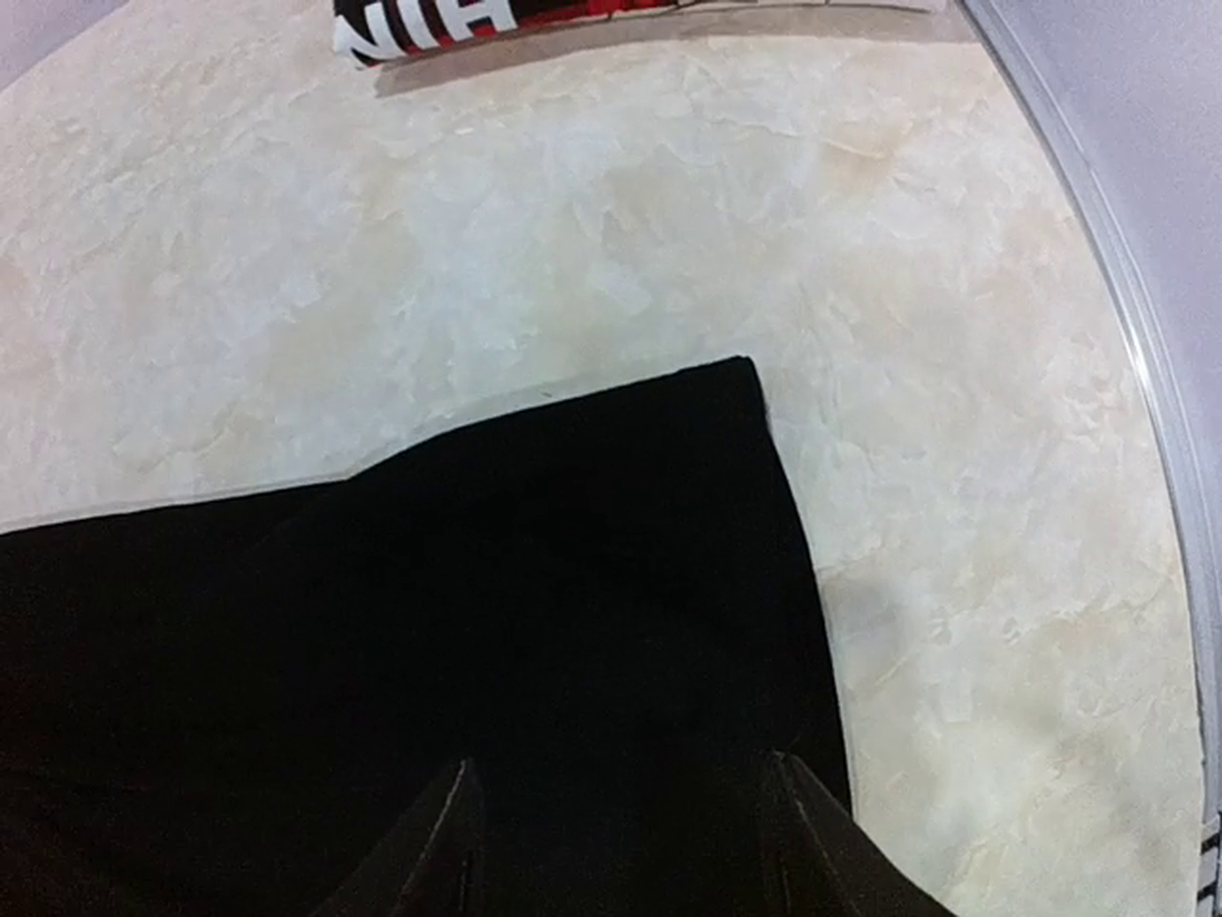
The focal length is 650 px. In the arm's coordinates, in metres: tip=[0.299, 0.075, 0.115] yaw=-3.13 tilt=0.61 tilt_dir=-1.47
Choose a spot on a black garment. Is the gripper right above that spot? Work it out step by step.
Black garment: pixel (562, 597)
Going straight down, the gripper lands at: (642, 684)
Error right in the image ≈ -0.025 m
Error up in the image ≈ 0.027 m
Image right, in the arm's axes = (cos(yaw), sin(yaw)) = (cos(-3.13), sin(-3.13)) = (-1.000, -0.012)
Image up, in the arm's axes = (-sin(yaw), cos(yaw)) = (0.012, -1.000)
Move = error right · image right + error up · image up = -0.025 · (-1.000, -0.012) + 0.027 · (0.012, -1.000) = (0.025, -0.027) m
Target = tip + move = (0.299, 0.075) + (0.025, -0.027) = (0.324, 0.048) m
Distance to move = √(0.025² + (-0.027)²) = 0.037 m
Lined up (within 0.02 m)? 0.037 ≥ 0.02, so no
